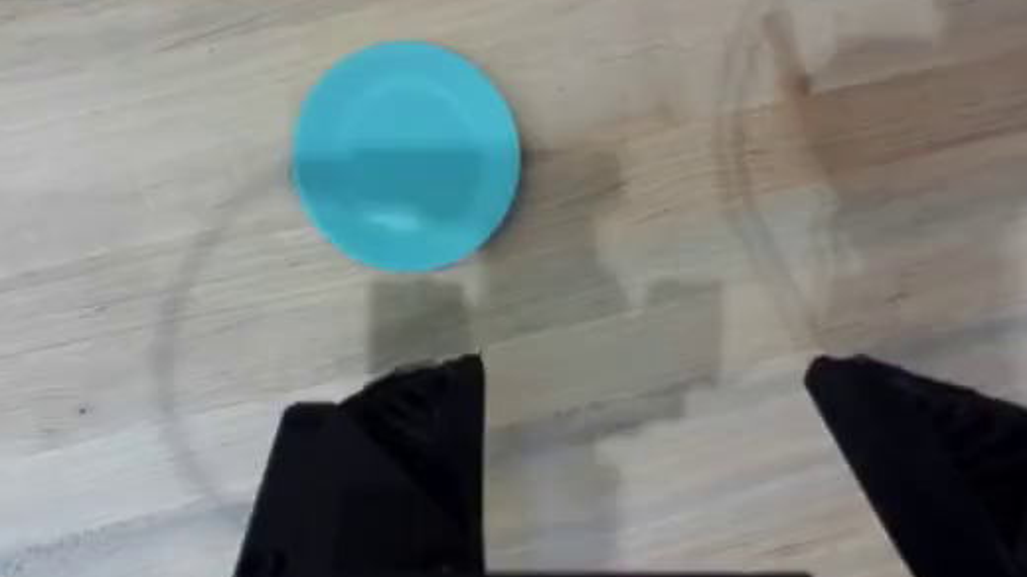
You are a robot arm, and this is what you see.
the teal plate at (407, 139) width across: 12 cm
